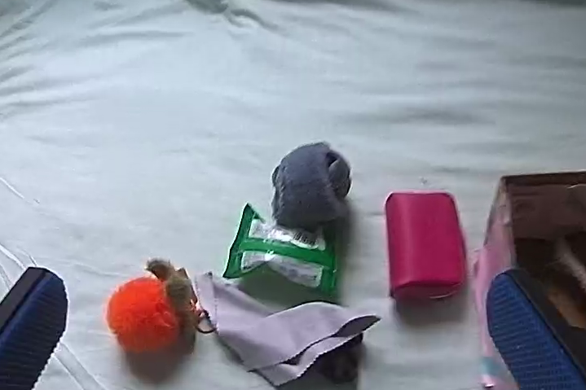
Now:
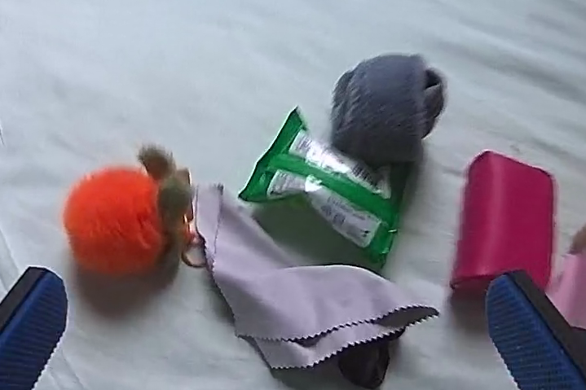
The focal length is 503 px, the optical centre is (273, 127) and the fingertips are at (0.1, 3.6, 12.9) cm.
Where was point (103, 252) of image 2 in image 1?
[139, 338]
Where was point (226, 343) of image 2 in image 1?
[240, 378]
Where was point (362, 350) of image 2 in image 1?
[331, 357]
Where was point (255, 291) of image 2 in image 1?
[250, 337]
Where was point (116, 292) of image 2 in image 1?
[156, 364]
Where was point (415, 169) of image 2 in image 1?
[342, 222]
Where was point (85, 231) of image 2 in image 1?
[124, 327]
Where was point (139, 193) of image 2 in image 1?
[154, 292]
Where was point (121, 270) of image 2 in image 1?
[155, 347]
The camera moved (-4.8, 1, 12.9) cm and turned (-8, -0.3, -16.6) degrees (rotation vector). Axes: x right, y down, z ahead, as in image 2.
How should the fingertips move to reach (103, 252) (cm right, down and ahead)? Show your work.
Match in image 1: (139, 338)
Lens distortion: too large to triangulate
Estimated depth ≈ 28.1 cm
Right of the camera ≈ -10.2 cm
Down from the camera ≈ 7.5 cm
From the fingertips = (right, down, depth) − fingertips = (-10.2, 7.5, 28.1) − (0.1, 3.6, 12.9) = (-10.3, 3.9, 15.2) cm
If I closed now, would that point be between the fingertips? no
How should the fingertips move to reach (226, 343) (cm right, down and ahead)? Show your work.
Match in image 1: (240, 378)
Lens distortion: too large to triangulate
Estimated depth ≈ 28.2 cm
Right of the camera ≈ -2.8 cm
Down from the camera ≈ 13.0 cm
From the fingertips = (right, down, depth) − fingertips = (-2.8, 13.0, 28.2) − (0.1, 3.6, 12.9) = (-2.9, 9.4, 15.3) cm
If I closed now, would that point be between the fingertips? no
